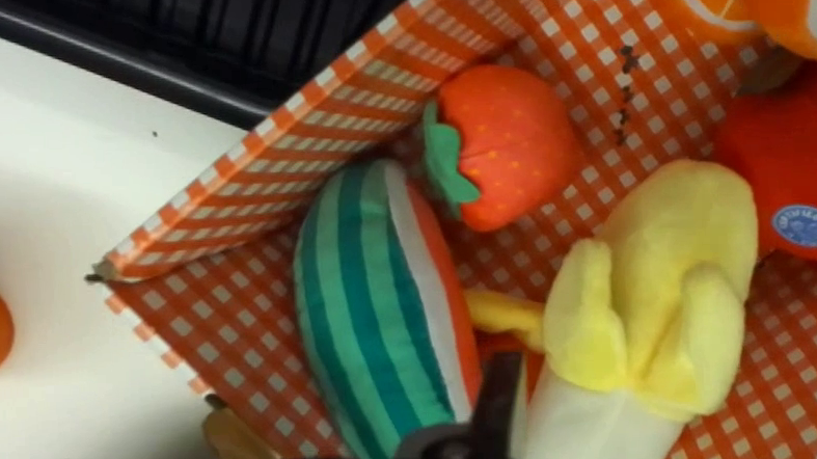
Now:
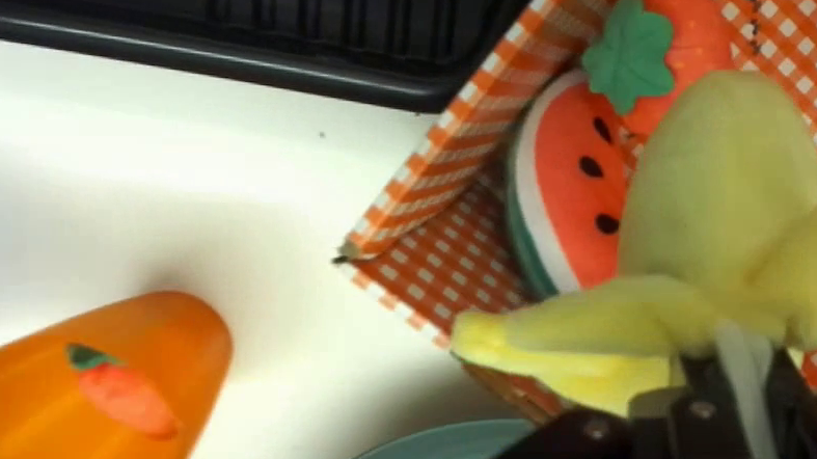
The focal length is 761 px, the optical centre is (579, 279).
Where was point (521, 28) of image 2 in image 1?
[333, 73]
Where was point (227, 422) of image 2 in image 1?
out of view
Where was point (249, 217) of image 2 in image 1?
[59, 205]
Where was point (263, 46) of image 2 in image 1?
[96, 29]
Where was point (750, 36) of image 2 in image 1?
[617, 125]
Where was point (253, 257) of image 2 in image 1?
[56, 248]
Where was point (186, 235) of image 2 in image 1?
out of view
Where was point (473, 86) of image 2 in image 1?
[272, 122]
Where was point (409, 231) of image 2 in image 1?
[202, 257]
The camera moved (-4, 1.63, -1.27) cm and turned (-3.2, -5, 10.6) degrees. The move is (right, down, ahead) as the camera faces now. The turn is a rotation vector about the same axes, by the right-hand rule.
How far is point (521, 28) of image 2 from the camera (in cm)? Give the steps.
In image 1: (333, 73)
Lens distortion: small
Corrected for the turn = (333, 73) rotated by (3.2, 5, -10.6) degrees = (364, 75)
Parallax in x = 364 − 521 = -157 px
Pixels from centre = 364 − 579 = -215 px
Depth = (focal length × move right − pixels from centre × move ahead) / parallax = (761 × (-4) − (-215) × (-1.27)) / (-157) = (-3044 − 273.05) / (-157) = -3317.05 / (-157) = 21.1 cm
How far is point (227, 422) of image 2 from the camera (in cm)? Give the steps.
In image 1: out of view, so can't triangulate
Depth ≈ 37.0 cm
